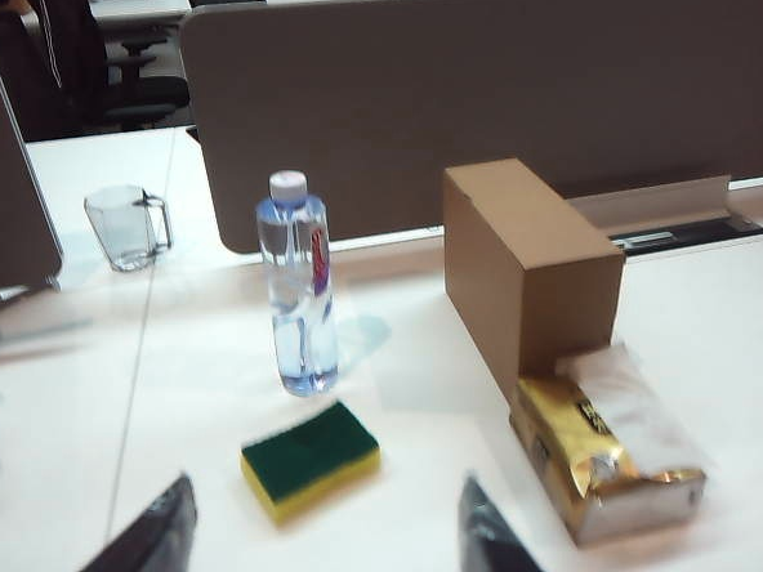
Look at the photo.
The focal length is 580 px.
1. Could you estimate how far the sponge is from the fingertips of the gripper? Use inches. Round it.
17 inches.
